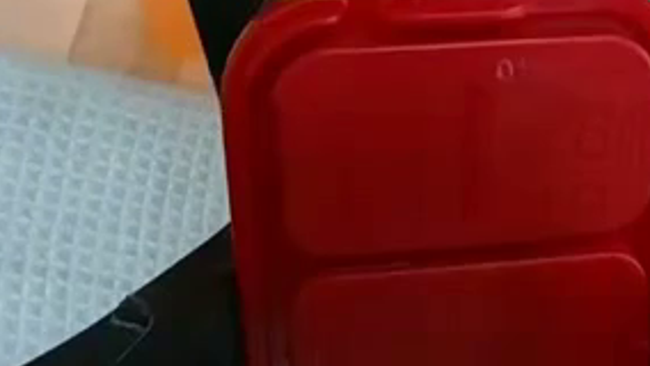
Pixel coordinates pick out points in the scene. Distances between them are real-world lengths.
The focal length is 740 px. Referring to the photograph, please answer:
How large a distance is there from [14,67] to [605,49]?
0.264 m

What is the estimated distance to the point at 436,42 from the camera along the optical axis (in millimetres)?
69

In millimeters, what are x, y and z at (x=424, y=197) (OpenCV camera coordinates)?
(10, 1, 74)

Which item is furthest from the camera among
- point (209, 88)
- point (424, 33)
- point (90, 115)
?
point (209, 88)

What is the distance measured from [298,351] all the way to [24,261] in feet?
0.737

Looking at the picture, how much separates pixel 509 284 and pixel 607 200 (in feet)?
0.044

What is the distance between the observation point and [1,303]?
27.3 cm

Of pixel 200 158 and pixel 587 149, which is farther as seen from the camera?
pixel 200 158

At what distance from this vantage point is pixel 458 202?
74mm

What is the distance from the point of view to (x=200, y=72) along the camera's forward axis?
12.63 inches

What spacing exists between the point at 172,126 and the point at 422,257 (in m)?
0.240

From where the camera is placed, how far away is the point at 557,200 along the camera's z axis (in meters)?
0.074

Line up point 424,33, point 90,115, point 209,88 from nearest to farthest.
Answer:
1. point 424,33
2. point 90,115
3. point 209,88

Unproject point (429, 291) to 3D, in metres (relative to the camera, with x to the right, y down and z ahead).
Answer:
(0.011, 0.011, 0.077)

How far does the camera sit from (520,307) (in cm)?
7.8

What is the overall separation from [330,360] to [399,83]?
1.18 inches

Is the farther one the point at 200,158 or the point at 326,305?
the point at 200,158

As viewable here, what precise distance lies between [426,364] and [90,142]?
23.8cm

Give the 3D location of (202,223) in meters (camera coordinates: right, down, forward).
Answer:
(-0.047, 0.015, 0.301)

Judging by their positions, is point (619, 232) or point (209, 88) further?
point (209, 88)

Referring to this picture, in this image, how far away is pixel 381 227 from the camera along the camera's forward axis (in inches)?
2.94

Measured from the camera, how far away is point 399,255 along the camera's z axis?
0.076 m

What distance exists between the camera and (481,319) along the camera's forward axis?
0.258ft
